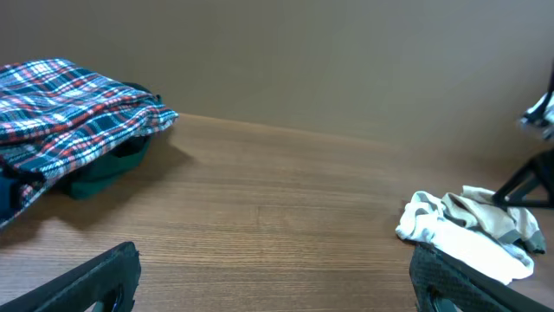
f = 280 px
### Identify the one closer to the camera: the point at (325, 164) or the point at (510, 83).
The point at (325, 164).

